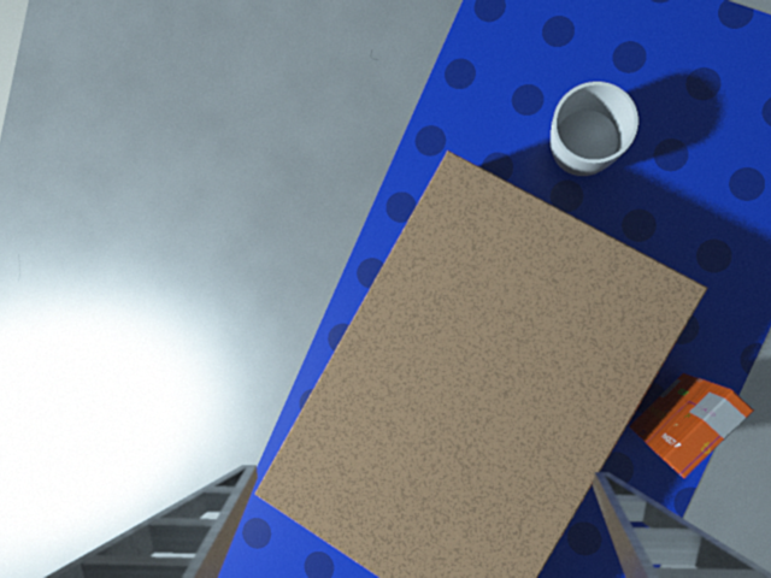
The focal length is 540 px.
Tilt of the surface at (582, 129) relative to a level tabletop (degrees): 0°
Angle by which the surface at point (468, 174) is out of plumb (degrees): 90°
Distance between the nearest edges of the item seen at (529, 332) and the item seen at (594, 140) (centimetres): 2.7cm
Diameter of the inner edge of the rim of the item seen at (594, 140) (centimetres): 3.7cm
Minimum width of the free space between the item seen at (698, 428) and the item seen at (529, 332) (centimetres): 1.5cm
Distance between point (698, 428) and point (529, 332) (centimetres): 8.1cm
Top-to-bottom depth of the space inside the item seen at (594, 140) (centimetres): 3.0cm
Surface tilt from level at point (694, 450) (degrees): 0°
